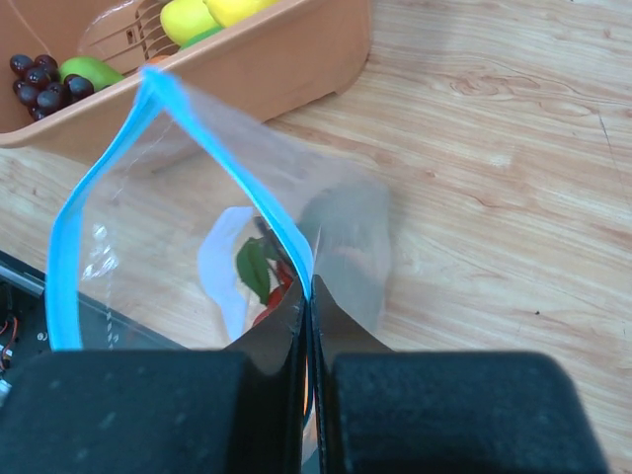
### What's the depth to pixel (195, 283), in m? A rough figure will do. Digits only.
0.43

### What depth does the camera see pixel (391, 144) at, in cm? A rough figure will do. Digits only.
39

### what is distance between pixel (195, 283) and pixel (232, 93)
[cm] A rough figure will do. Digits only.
22

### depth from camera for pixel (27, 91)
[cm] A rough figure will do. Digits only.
35

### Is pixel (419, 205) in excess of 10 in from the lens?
yes

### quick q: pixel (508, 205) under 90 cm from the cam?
yes

